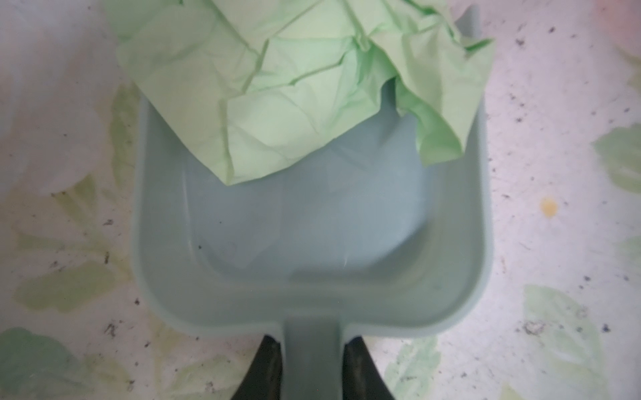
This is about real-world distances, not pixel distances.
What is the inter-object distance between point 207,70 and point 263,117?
0.026m

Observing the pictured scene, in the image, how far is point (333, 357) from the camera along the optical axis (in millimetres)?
72

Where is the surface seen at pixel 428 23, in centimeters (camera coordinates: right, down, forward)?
(3.7, -5.1, 7.2)

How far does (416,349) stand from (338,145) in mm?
94

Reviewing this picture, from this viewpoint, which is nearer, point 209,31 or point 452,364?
point 209,31

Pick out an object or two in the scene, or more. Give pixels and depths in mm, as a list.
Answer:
- grey-blue dustpan (311,225): 99 mm
- crumpled pale green scrap (294,86): 76 mm

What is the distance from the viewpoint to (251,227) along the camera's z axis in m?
0.099

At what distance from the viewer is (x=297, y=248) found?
3.88 inches

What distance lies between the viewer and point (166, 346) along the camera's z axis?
0.103 meters

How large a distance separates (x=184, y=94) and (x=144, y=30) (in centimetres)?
2.3

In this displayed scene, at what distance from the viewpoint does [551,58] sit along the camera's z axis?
0.099 metres

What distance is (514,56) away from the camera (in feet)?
0.323

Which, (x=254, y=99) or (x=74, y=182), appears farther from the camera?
(x=74, y=182)

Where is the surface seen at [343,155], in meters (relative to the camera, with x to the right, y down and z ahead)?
(0.013, -0.015, 0.098)

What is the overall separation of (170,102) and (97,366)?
0.117 metres

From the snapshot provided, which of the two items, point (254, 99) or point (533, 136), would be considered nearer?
point (254, 99)

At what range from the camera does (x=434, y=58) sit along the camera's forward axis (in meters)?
0.068

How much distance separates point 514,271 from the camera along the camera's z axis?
10.2 centimetres
